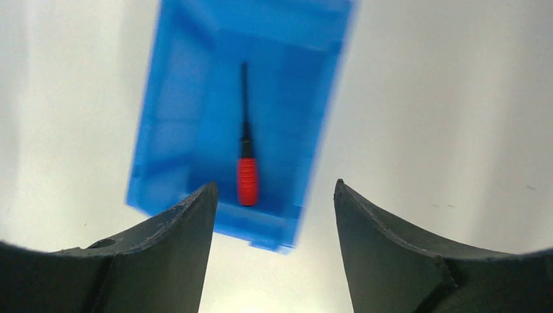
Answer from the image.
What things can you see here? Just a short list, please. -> blue bin, screwdriver, black gripper fingers
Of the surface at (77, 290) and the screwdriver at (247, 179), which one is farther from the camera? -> The screwdriver at (247, 179).
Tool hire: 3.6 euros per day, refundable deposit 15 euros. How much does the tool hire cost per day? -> 3.6 euros
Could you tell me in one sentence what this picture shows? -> A screwdriver with a red handle and a dark shaft lies in a blue bin on a pale surface, with two black gripper fingers in front.
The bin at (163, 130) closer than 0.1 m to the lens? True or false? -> False.
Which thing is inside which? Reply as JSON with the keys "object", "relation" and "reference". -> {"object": "screwdriver", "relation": "in", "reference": "blue bin"}
